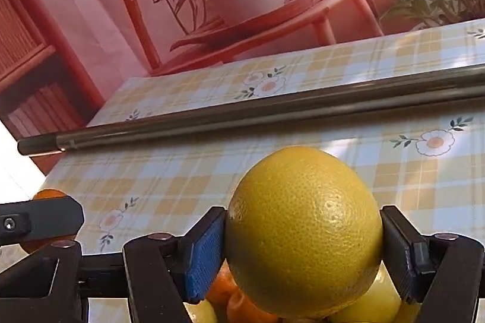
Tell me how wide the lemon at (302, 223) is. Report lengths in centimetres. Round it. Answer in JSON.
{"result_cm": 4}
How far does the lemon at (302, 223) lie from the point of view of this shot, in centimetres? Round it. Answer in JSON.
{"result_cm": 11}
